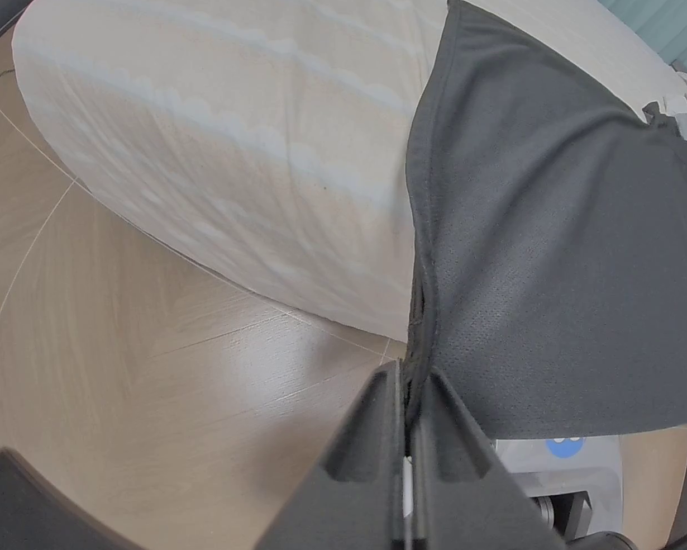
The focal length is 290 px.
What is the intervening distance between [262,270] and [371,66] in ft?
0.786

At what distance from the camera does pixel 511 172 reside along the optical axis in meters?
0.164

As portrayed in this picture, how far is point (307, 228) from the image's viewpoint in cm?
20.9

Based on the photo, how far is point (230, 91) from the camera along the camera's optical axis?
6.74 inches

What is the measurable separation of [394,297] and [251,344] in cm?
36.2

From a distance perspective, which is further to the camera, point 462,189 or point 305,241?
point 305,241

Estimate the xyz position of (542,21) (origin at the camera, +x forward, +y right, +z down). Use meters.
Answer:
(0.287, 0.314, -0.417)

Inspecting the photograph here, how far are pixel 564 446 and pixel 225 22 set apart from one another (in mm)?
599

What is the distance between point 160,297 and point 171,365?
0.411 ft

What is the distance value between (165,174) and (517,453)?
475mm

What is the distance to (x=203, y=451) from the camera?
0.477 metres

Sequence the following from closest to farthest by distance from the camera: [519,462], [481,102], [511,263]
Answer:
[511,263]
[481,102]
[519,462]

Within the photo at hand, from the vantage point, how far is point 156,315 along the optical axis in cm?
52.5

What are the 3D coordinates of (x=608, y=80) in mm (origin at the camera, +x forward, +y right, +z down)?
(278, 430, -313)

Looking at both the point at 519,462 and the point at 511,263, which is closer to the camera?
the point at 511,263

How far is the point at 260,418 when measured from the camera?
19.94 inches

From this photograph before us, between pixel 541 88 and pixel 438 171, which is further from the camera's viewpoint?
pixel 541 88

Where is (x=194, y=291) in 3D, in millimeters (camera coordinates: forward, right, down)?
(541, -283, 37)

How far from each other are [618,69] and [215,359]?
3.153 feet

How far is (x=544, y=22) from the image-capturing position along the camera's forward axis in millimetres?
287

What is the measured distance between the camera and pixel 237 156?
18.4cm

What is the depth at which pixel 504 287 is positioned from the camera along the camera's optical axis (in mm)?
148

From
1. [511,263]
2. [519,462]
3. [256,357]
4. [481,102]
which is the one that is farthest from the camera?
[256,357]
